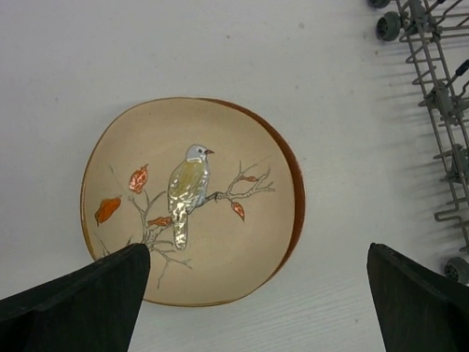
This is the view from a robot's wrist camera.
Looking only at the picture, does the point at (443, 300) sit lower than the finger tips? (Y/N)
Y.
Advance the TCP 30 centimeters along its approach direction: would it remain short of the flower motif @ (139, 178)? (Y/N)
N
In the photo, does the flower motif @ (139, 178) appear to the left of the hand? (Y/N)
Y
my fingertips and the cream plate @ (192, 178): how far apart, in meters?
0.217 meters.
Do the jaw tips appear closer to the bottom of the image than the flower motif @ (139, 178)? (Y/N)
Y.
